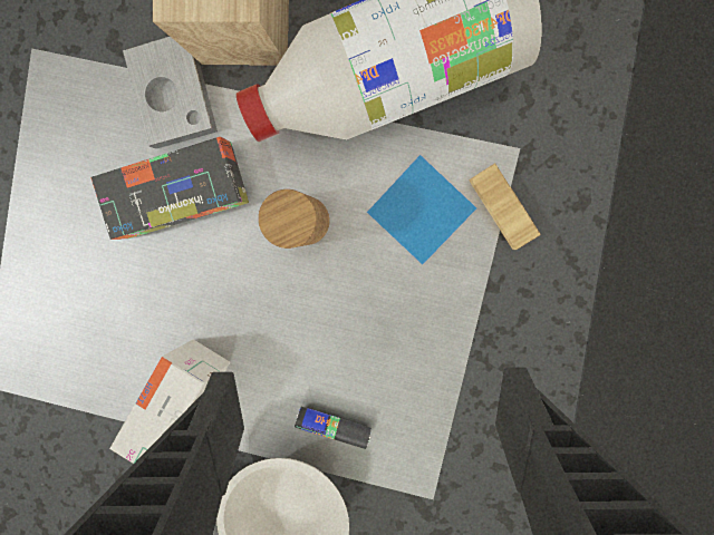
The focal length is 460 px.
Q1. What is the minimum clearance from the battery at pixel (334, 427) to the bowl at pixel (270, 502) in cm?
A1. 1.9cm

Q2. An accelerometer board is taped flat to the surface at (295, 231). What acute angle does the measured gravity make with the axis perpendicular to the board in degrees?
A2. 0 degrees

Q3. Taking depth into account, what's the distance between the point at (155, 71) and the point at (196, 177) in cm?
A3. 7.7cm

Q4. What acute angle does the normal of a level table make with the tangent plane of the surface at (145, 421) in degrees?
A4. 90 degrees

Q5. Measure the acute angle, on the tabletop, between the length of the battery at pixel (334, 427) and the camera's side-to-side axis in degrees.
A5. 16 degrees

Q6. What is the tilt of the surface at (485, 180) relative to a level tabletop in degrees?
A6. 0 degrees

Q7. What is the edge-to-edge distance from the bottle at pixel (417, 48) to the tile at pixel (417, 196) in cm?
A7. 2.8cm

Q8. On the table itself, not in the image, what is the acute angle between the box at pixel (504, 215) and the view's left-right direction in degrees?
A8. 57 degrees

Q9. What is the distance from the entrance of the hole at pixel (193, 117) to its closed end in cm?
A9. 0.4cm

